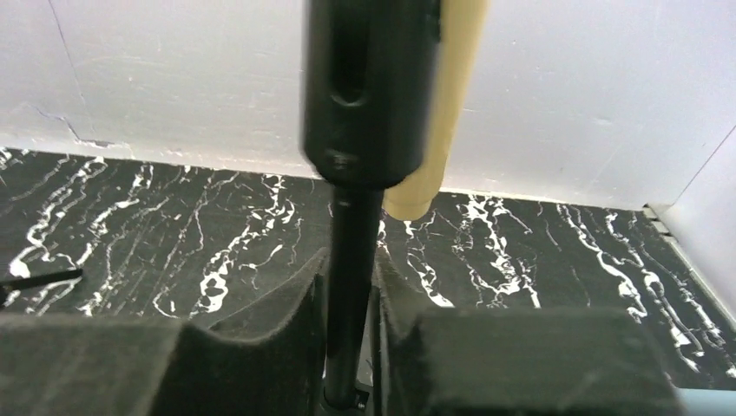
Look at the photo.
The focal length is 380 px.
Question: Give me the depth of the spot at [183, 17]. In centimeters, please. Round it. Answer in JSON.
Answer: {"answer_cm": 38}

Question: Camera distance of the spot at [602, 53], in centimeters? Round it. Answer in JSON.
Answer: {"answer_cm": 41}

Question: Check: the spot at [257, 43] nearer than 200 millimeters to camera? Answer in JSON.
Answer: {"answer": false}

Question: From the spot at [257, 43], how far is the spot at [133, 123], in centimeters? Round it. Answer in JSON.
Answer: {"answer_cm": 19}

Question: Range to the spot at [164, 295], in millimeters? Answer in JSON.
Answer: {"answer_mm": 336}

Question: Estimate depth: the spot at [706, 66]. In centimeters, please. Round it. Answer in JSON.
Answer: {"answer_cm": 42}

